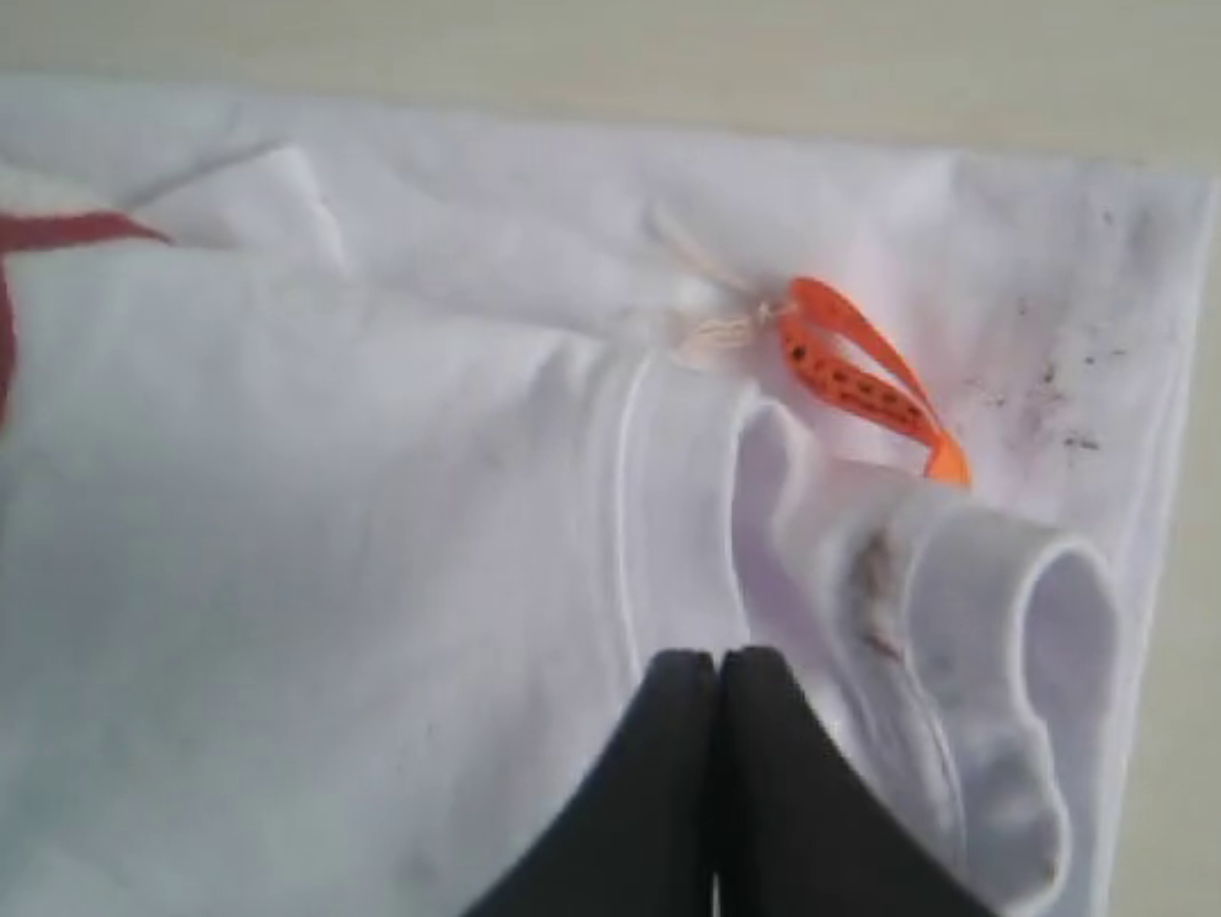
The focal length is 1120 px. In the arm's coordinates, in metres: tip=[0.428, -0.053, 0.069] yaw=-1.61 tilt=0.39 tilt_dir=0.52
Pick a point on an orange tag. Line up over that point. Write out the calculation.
Orange tag: pixel (817, 314)
Going straight down, the gripper lands at: (801, 583)
Offset right in the picture ≈ 0.001 m
Offset up in the picture ≈ 0.049 m
Picture right, in the arm's axes = (cos(yaw), sin(yaw)) = (cos(-1.61), sin(-1.61)) = (-0.039, -0.999)
Picture up, in the arm's axes = (-sin(yaw), cos(yaw)) = (0.999, -0.039)
Move = offset right × picture right + offset up × picture up = 0.001 × (-0.039, -0.999) + 0.049 × (0.999, -0.039) = (0.049, -0.003) m
New position = tip + move = (0.428, -0.053) + (0.049, -0.003) = (0.477, -0.056) m
Distance to move = √(0.049² + (-0.003)²) = 0.049 m
Lined up before moving (within 0.02 m)? 0.049 ≥ 0.02, so no
